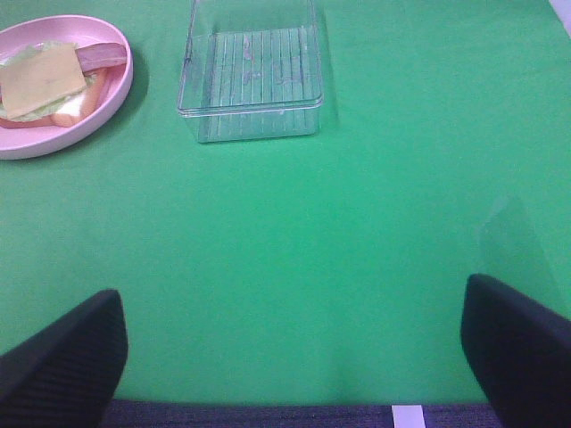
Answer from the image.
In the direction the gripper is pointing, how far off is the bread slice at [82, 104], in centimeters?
Something like 35.9 cm.
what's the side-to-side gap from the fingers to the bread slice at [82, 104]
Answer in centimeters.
Around 19.7 cm left.
